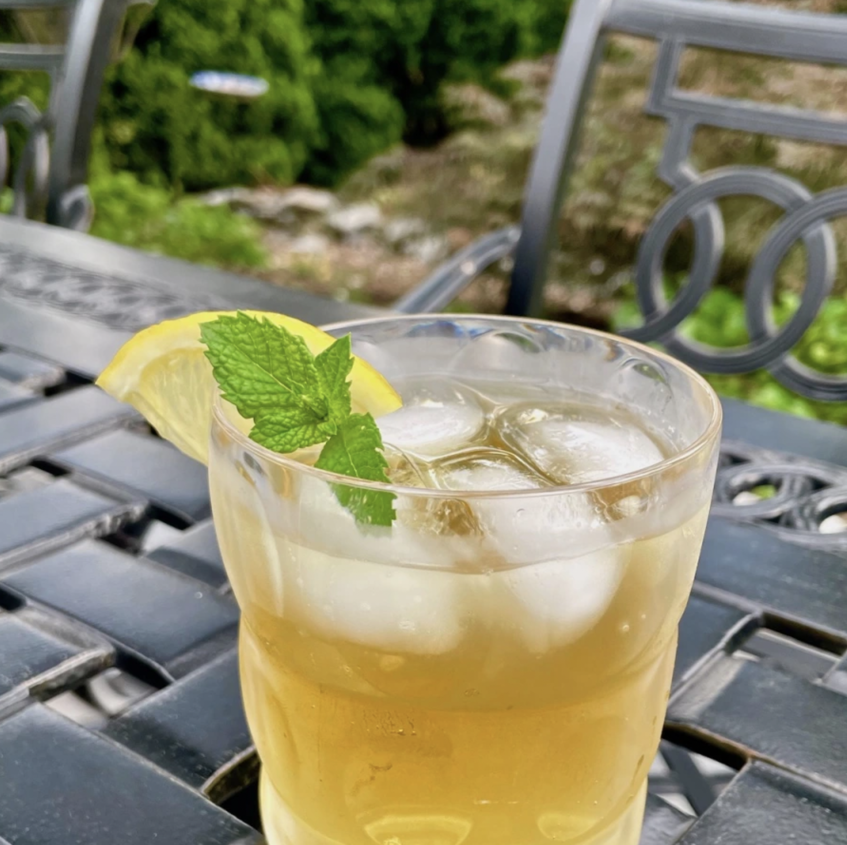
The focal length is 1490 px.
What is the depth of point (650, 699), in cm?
25.2
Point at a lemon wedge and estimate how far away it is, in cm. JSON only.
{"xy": [193, 387], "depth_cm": 27.9}
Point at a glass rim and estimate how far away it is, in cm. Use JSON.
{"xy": [473, 495], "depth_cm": 22.1}
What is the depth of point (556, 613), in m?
0.234
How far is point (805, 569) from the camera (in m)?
0.323
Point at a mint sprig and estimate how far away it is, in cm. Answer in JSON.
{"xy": [300, 403], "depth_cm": 24.4}
